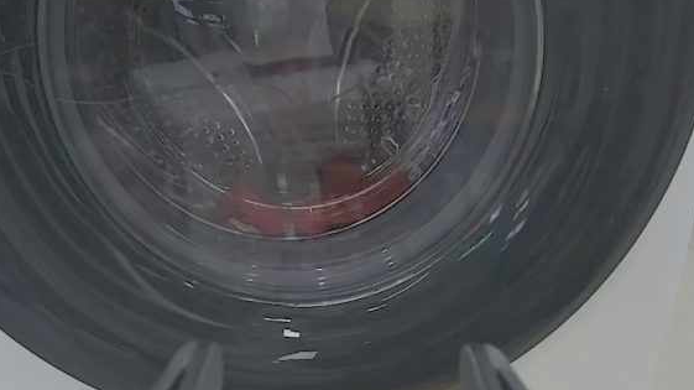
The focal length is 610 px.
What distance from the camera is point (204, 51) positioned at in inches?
15.15

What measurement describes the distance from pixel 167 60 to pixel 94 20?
0.05 meters

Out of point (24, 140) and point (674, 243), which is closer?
point (24, 140)

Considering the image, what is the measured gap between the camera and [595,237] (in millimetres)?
381

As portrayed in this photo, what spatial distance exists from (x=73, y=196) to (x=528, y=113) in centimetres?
28.6

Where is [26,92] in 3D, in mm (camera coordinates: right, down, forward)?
(-177, -56, 342)

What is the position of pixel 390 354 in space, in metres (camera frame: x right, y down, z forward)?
(0.029, 0.108, 0.403)

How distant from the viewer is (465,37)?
393 millimetres

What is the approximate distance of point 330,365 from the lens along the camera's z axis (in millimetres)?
400

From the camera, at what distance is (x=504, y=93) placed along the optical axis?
39.8 centimetres

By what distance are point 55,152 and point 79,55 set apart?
58 mm

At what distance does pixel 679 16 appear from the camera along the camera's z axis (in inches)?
13.35

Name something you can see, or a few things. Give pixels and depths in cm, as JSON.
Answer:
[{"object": "red clothes", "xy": [311, 221], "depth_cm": 43.9}]

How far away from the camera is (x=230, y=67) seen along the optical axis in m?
0.39

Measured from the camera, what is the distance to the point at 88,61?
14.07 inches

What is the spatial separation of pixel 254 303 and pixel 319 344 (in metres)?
0.05

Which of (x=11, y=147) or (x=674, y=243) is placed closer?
(x=11, y=147)
